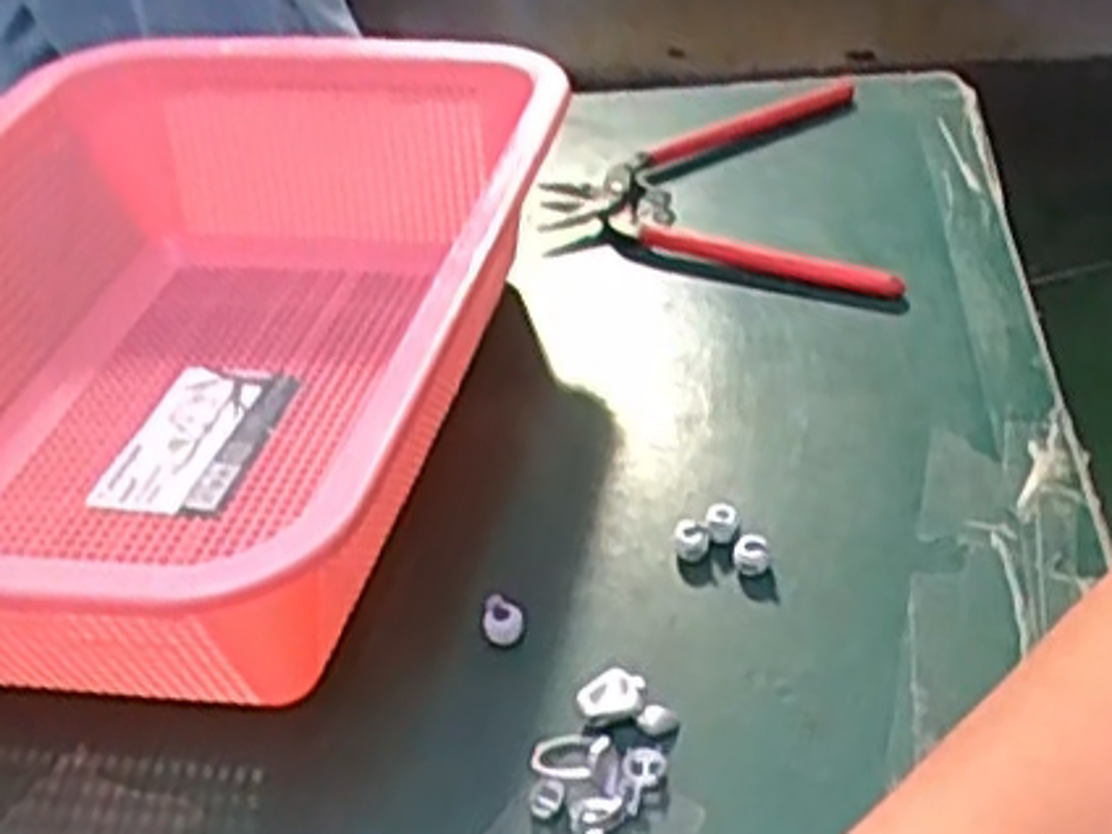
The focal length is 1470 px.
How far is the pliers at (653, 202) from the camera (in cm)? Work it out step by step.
Edges: (538, 184), (905, 289)
Physical size across the line of sight ≈ 14.5 cm
Size in the image = √((905 - 538)² + (289 - 184)²) = 382 px
Distance from the camera = focal length × physical size / size in the image = 1470 × 14.5 / 382 = 55.8 cm
